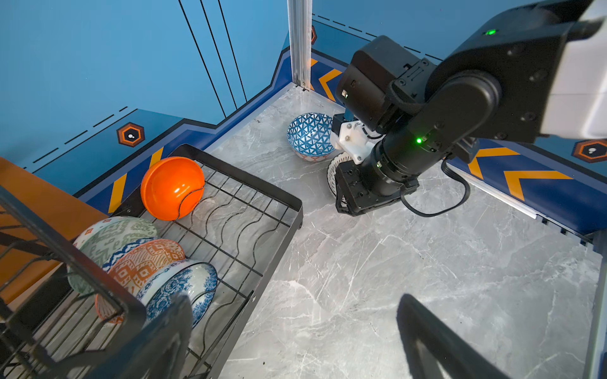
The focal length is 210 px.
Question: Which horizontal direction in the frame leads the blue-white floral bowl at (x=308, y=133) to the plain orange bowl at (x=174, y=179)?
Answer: left

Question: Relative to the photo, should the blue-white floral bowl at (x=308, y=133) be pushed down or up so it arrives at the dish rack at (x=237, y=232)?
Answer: down

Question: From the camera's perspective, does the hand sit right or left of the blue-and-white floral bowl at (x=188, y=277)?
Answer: right

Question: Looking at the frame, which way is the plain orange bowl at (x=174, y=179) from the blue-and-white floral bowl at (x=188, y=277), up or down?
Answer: up

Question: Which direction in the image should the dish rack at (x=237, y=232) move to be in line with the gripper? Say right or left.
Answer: right

